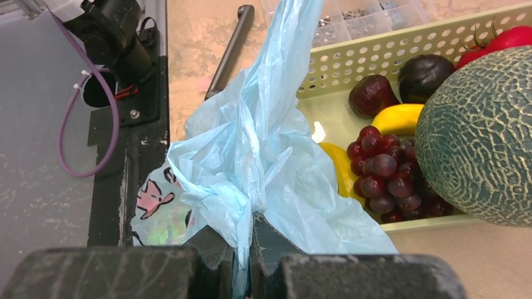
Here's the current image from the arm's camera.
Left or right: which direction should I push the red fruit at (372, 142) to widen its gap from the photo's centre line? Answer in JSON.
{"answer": "right"}

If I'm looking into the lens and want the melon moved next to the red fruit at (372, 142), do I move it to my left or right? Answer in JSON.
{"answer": "right"}

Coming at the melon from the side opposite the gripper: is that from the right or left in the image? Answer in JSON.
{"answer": "right"}

